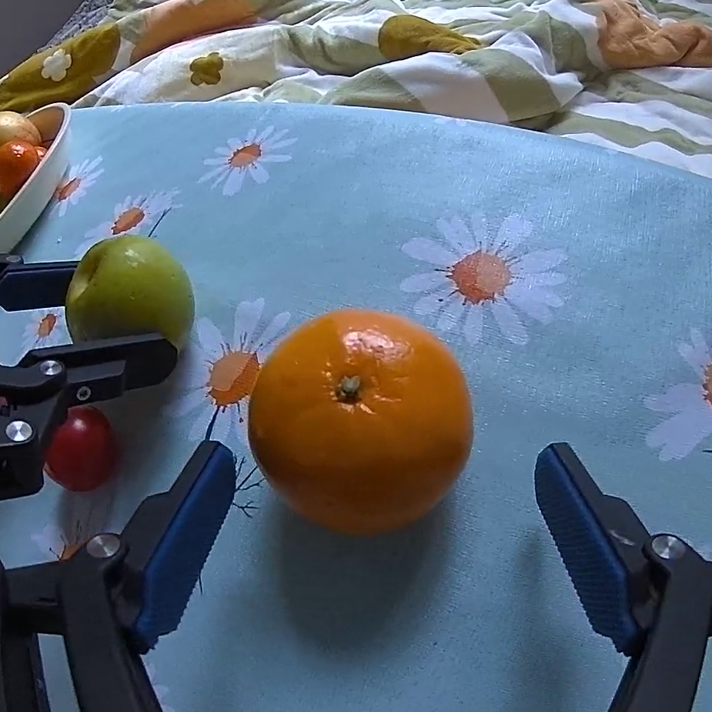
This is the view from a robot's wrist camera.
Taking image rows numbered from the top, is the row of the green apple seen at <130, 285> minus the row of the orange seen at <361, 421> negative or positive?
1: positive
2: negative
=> 2
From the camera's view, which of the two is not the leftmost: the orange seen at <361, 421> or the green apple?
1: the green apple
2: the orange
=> 2
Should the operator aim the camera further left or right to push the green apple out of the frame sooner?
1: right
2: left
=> 1
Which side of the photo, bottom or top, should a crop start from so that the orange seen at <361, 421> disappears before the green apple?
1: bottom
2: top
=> 1
